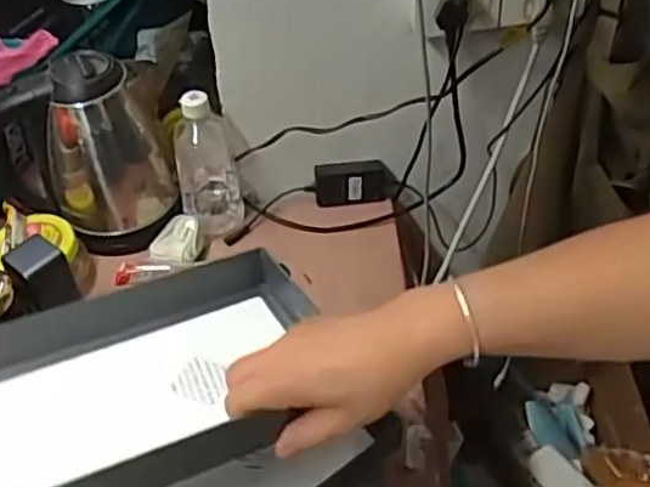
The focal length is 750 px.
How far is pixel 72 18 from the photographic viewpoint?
111.6 centimetres

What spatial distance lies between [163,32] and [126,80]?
0.140 m

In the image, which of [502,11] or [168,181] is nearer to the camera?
[502,11]

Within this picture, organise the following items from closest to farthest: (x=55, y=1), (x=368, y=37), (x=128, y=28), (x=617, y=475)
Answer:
(x=368, y=37) → (x=128, y=28) → (x=617, y=475) → (x=55, y=1)

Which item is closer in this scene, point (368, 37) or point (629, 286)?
point (629, 286)

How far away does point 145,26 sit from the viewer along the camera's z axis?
0.886 meters

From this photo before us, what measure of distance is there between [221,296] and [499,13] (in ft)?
1.415

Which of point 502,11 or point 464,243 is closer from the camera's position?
point 502,11

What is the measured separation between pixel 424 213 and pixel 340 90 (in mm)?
200

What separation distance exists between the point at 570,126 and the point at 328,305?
34.2cm

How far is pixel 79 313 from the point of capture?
0.548m

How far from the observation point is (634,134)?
89.5 cm

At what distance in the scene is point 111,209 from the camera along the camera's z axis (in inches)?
34.54

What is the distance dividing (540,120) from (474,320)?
499 millimetres

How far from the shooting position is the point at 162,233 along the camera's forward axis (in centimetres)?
90.5

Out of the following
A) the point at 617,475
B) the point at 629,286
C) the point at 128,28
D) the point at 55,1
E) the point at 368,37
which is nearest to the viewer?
the point at 629,286

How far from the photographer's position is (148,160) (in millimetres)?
895

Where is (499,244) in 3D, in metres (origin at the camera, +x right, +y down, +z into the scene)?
(0.229, 0.002, 1.026)

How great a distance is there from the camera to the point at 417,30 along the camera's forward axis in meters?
0.760

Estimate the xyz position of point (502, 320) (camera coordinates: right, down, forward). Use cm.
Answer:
(10.2, 4.5, 45.0)

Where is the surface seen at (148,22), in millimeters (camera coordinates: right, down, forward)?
(-211, -264, 882)

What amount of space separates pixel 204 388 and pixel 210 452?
0.075 metres

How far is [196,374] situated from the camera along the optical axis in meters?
0.532
